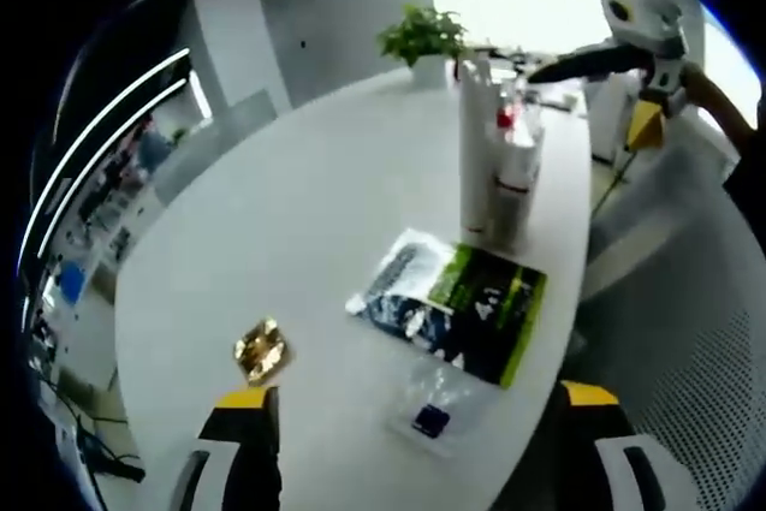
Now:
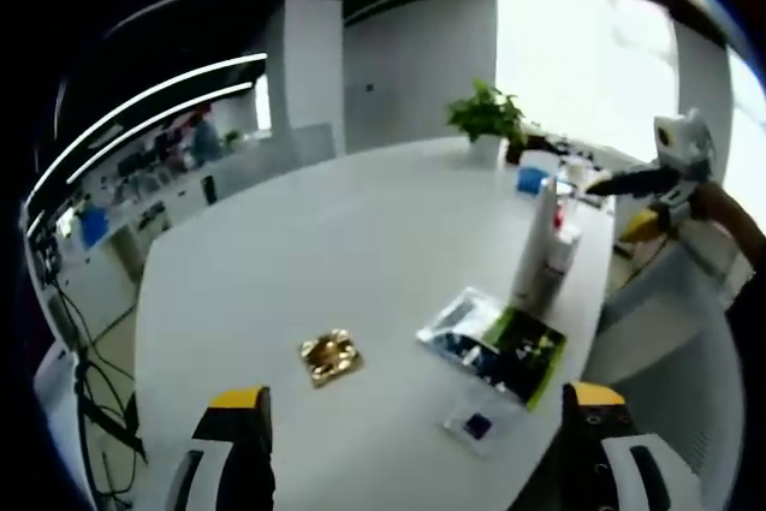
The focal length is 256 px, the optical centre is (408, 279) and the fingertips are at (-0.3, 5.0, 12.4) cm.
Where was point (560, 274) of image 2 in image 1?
[523, 192]
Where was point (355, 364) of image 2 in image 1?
[285, 358]
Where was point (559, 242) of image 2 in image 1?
[511, 145]
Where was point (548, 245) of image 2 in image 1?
[496, 153]
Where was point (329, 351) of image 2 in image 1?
[259, 348]
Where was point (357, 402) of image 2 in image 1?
[293, 404]
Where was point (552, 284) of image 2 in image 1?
[514, 207]
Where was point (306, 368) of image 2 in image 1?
[242, 372]
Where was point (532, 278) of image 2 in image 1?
[484, 203]
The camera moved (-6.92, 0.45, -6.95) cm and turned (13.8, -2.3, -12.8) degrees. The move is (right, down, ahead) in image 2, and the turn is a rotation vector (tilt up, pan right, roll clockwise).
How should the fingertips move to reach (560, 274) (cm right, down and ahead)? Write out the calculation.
Match in image 1: (523, 192)
Lens distortion: too large to triangulate
Depth ≈ 26.1 cm
Right of the camera ≈ 17.8 cm
Down from the camera ≈ -0.5 cm
From the fingertips = (right, down, depth) − fingertips = (17.8, -0.5, 26.1) − (-0.3, 5.0, 12.4) = (18.1, -5.5, 13.7) cm
Between the fingers? no
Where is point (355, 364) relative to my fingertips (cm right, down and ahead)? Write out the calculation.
Match in image 1: (285, 358)
Lens distortion: too large to triangulate
Depth ≈ 26.9 cm
Right of the camera ≈ -5.9 cm
Down from the camera ≈ 9.5 cm
From the fingertips = (right, down, depth) − fingertips = (-5.9, 9.5, 26.9) − (-0.3, 5.0, 12.4) = (-5.6, 4.5, 14.5) cm
Between the fingers? no
